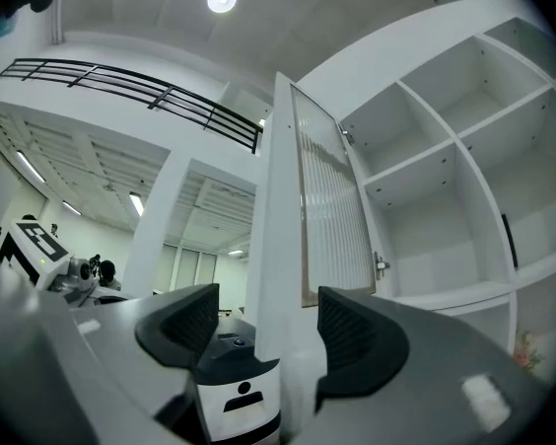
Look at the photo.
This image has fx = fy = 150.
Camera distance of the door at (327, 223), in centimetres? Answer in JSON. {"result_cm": 22.4}
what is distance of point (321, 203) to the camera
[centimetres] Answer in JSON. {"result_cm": 23.0}
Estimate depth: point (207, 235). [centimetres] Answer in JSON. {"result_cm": 398.5}
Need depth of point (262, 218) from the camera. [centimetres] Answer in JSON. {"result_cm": 132.2}
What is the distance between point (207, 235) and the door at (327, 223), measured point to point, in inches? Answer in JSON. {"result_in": 170.1}
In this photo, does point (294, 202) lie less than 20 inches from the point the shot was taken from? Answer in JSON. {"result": true}
